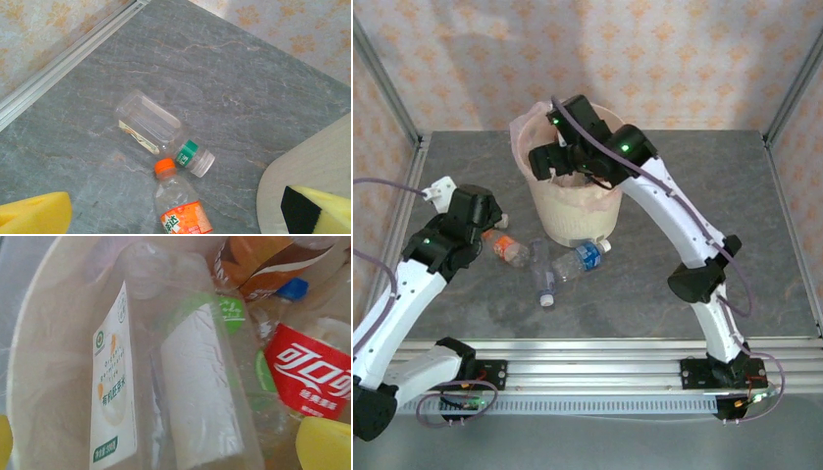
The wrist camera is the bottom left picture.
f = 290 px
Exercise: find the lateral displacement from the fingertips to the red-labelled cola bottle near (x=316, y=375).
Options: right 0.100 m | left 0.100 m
right 0.100 m
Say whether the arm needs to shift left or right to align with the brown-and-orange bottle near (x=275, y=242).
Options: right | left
right
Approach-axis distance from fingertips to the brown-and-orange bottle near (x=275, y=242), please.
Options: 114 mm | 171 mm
114 mm
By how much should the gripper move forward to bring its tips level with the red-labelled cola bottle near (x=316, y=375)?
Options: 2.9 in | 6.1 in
2.9 in
